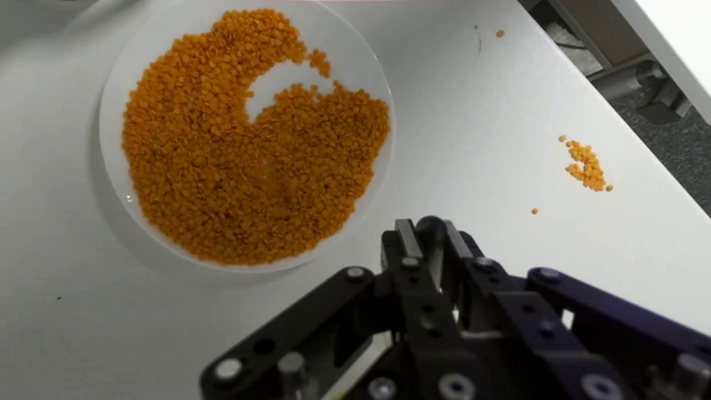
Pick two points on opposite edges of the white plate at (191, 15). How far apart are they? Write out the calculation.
True span ≈ 19.0 cm
Edges: (100, 136), (394, 136)
Span in pixels = 394 - 100 = 294 px
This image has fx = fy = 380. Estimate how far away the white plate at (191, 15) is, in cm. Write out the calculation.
Depth = focal length · true span / span in pixels = 380 · 19.0 / 294 = 24.6 cm
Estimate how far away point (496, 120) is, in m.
0.282
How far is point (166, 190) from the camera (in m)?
0.246
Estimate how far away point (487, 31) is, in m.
0.281
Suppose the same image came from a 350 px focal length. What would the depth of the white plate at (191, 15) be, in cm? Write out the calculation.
Depth = focal length · true span / span in pixels = 350 · 19.0 / 294 = 22.6 cm
